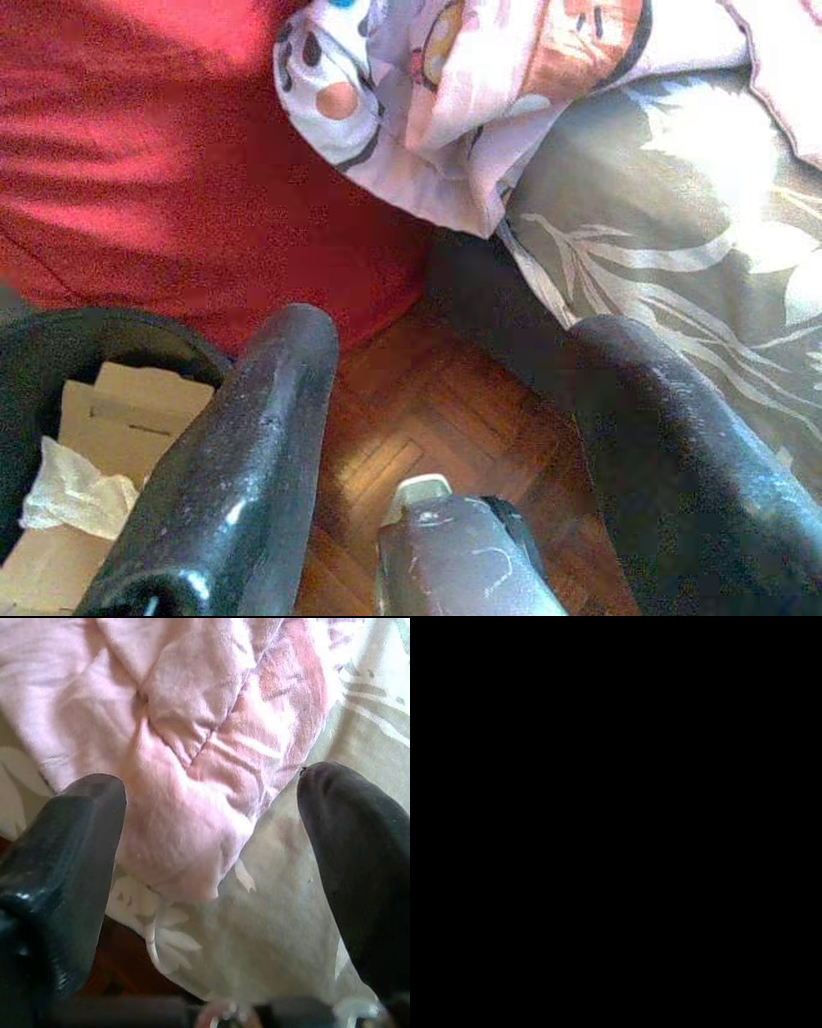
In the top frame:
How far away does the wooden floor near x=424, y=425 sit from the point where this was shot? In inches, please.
Around 25.9 in.
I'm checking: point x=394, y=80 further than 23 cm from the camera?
Yes.
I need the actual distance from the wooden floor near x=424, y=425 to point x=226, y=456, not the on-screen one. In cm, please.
Around 61.3 cm, point to point.
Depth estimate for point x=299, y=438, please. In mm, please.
It's about 70 mm away.
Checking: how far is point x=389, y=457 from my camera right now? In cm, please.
About 63.8 cm.
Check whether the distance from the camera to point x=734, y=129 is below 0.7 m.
Yes.
